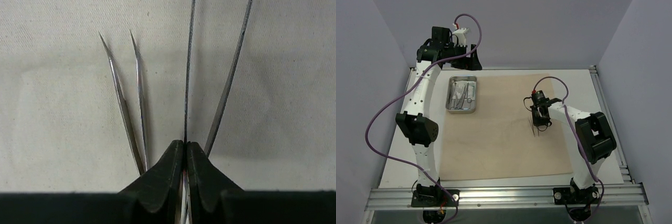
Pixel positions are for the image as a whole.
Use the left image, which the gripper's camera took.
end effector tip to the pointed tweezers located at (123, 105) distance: 4 centimetres
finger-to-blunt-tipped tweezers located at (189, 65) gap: 4 centimetres
